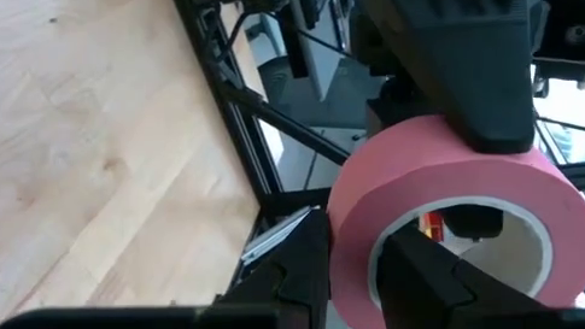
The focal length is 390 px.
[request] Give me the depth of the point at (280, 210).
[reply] 67.1 centimetres
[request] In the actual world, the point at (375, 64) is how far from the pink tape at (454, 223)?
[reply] 9.2 centimetres
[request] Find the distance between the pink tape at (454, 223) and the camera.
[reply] 9.7 centimetres
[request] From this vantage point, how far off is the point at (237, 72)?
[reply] 58.6 centimetres
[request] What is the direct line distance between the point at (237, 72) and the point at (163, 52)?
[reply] 14.1 centimetres
